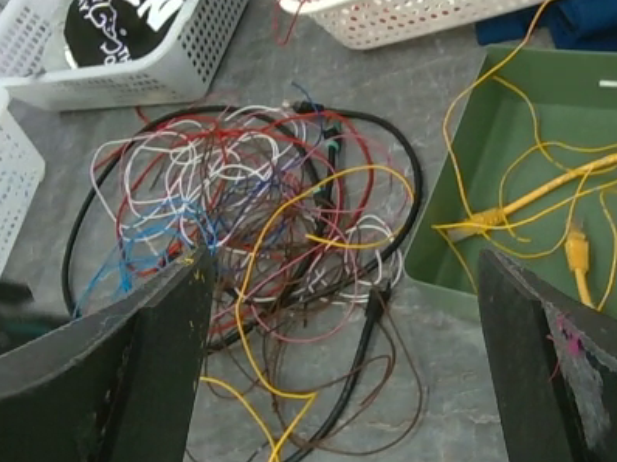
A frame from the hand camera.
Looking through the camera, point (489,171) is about 47.4 centimetres away.
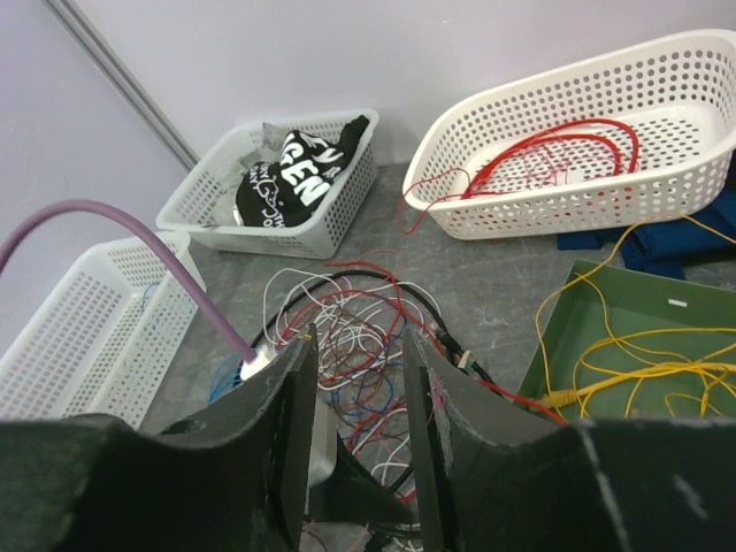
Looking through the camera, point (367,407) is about 49.5 centimetres away.
